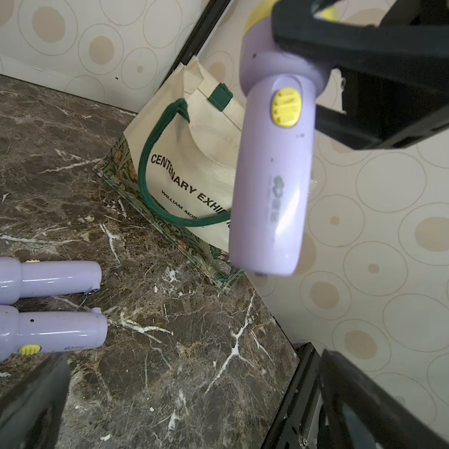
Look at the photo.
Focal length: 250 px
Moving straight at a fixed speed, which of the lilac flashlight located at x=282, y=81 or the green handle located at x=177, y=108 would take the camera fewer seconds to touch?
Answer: the lilac flashlight
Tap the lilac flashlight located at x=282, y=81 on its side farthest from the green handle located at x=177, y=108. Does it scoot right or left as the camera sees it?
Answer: left
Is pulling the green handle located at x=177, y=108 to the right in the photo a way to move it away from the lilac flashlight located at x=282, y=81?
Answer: no
